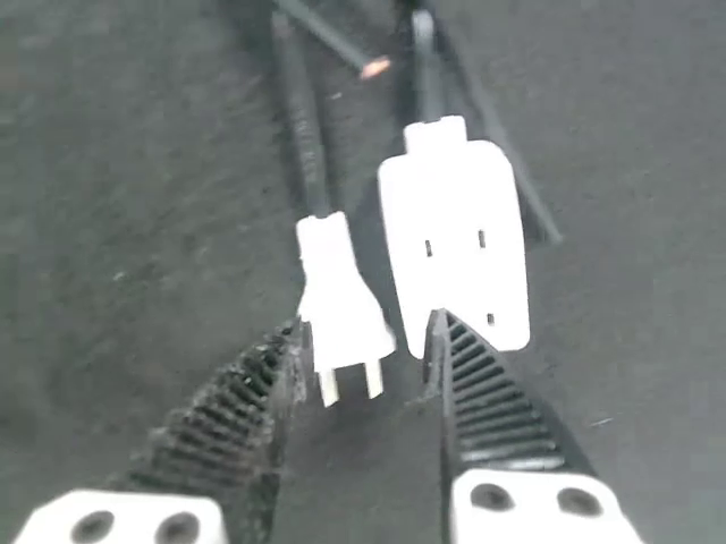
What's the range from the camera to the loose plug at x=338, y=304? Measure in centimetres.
About 13.3 centimetres
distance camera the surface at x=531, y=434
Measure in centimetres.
About 8.9 centimetres
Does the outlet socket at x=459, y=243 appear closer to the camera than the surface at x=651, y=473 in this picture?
Yep
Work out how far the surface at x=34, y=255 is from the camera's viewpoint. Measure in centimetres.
About 11.7 centimetres
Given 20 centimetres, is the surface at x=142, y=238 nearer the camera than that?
Yep
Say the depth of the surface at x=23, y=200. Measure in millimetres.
About 112 millimetres
